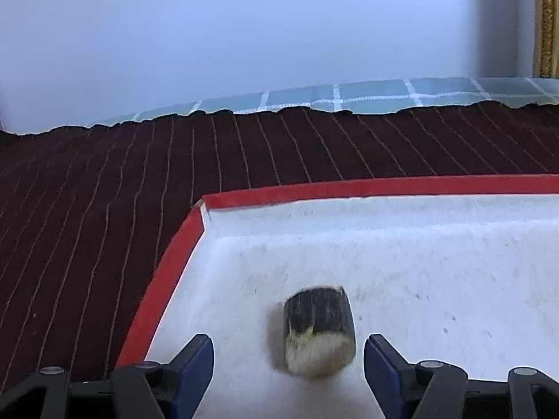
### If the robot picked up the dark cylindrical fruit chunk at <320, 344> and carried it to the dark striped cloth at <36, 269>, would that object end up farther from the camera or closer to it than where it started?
farther

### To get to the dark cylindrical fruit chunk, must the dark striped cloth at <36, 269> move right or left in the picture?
right

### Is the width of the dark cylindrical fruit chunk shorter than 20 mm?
no

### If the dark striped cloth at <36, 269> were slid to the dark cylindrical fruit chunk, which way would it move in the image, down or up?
down

